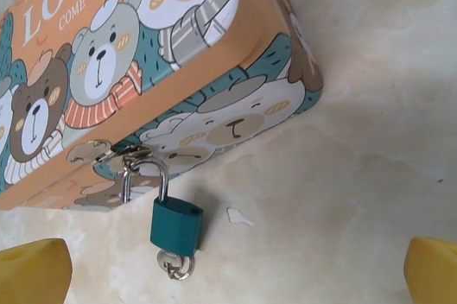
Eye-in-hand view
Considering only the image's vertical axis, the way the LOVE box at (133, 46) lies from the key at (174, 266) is up.
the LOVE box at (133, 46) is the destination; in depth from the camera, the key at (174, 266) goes closer
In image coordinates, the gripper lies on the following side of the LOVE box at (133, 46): right.
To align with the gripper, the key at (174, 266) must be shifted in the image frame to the right.
